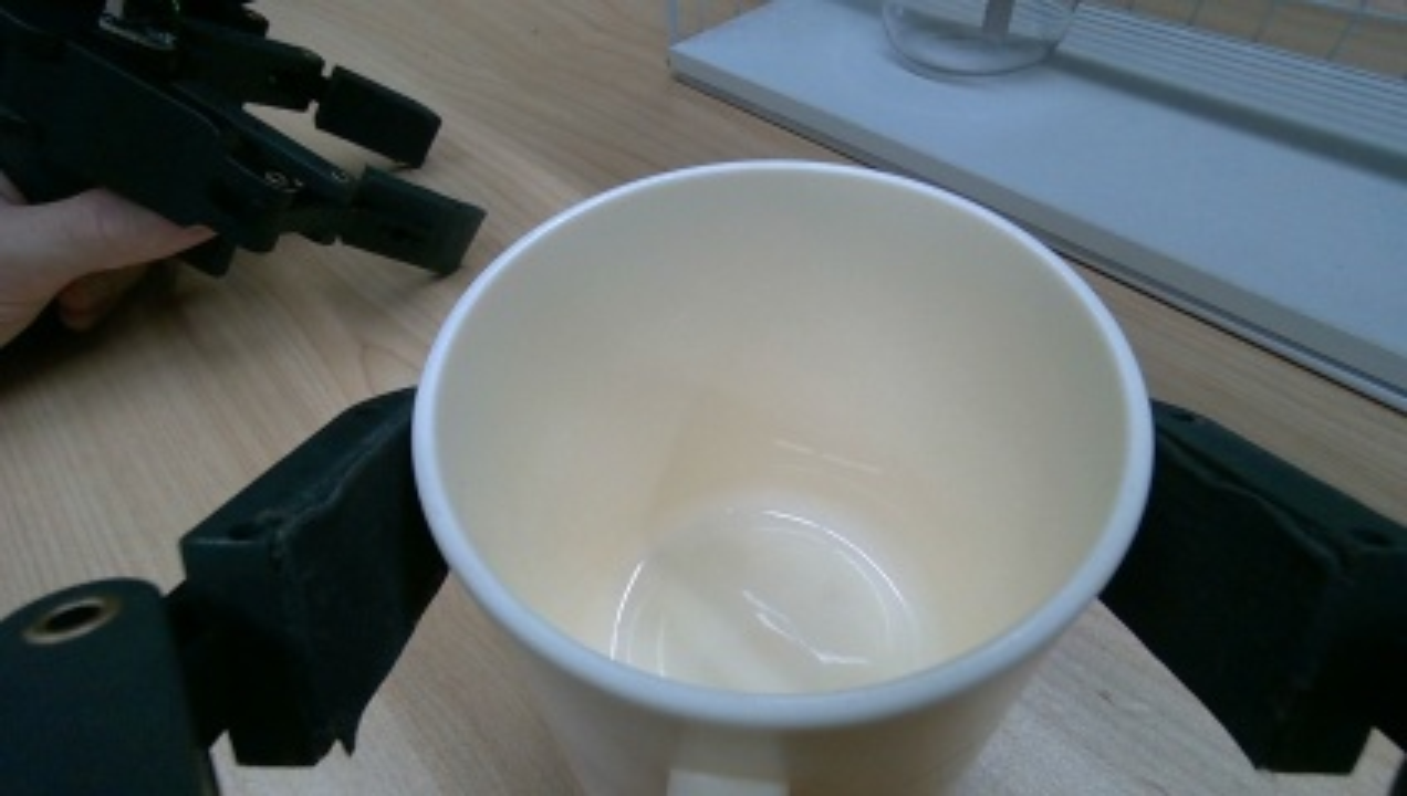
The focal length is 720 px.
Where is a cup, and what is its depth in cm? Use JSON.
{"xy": [784, 439], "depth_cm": 14.0}
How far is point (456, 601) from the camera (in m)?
0.164
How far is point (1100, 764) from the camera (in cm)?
13.4
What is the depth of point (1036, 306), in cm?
9.0
